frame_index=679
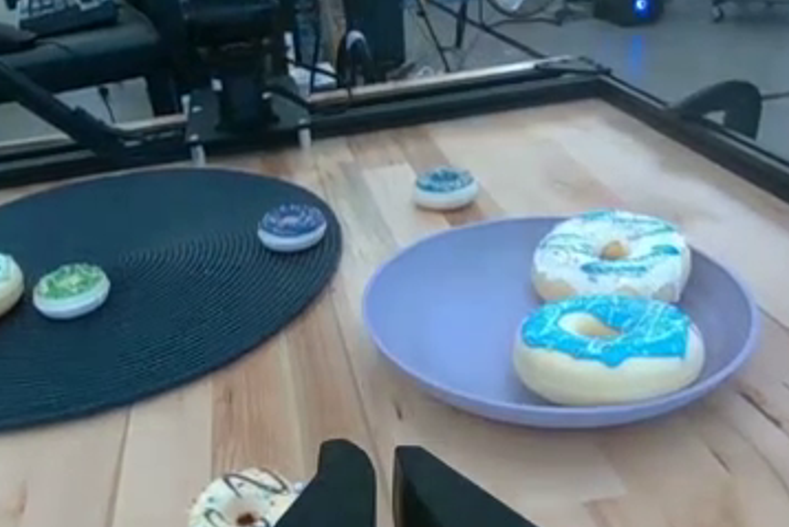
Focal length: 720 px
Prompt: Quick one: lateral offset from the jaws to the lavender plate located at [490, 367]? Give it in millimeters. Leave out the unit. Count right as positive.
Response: +80

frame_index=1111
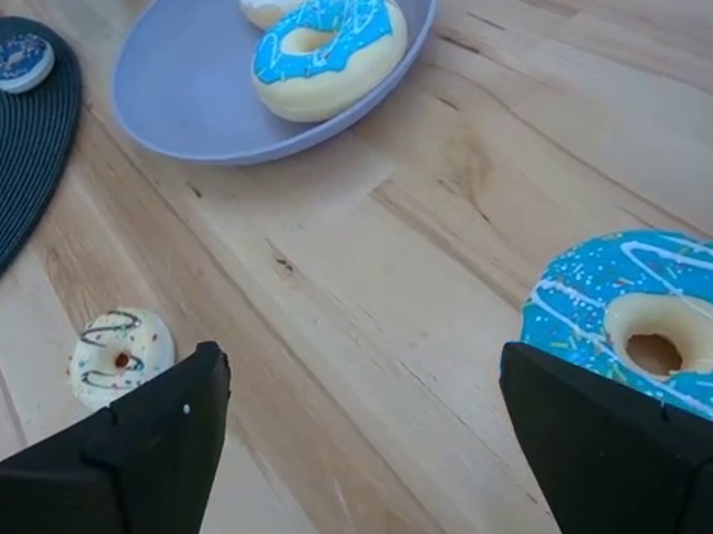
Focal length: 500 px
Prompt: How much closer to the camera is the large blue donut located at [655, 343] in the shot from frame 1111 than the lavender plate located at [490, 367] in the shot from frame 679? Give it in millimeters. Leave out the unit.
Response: 198

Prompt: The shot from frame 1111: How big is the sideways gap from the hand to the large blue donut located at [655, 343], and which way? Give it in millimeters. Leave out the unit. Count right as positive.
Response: +105

